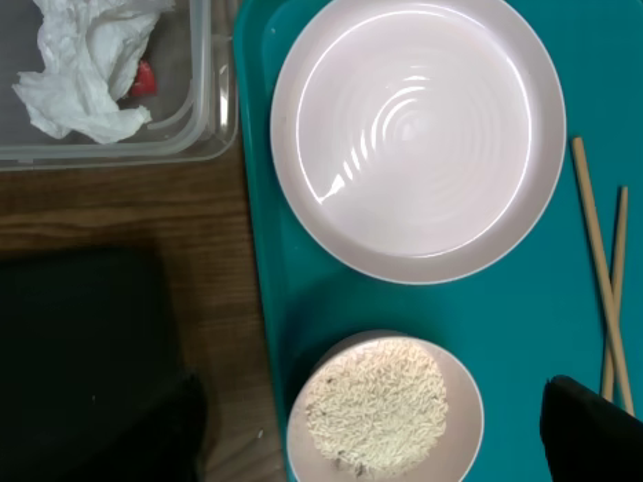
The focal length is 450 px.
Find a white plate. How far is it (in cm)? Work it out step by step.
Pixel: (419, 142)
Endpoints: (271, 134), (565, 134)
Size in pixels = 565 - 271 = 294 px
Physical size ≈ 18.7 cm
Distance from the camera = focal length · physical size / size in pixels = 450 · 18.7 / 294 = 28.6 cm
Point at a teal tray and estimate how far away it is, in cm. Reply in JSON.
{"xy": [514, 317], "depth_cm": 32.5}
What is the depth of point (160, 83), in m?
0.256
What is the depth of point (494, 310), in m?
0.321
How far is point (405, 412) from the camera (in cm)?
29.6
